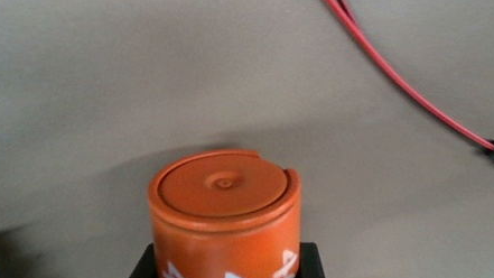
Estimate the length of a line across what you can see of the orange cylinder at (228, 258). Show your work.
Real span ≈ 4.2 cm
Endpoints: (157, 258), (297, 258)
Span in pixels = 297 - 157 = 140 px
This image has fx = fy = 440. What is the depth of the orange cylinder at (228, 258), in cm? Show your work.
Distance = focal length · real span / span in pixels = 440 · 4.2 / 140 = 13.2 cm
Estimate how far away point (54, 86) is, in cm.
15.0
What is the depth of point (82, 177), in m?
0.161
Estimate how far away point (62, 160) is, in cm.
15.8
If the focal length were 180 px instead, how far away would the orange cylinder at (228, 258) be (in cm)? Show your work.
Distance = focal length · real span / span in pixels = 180 · 4.2 / 140 = 5.4 cm
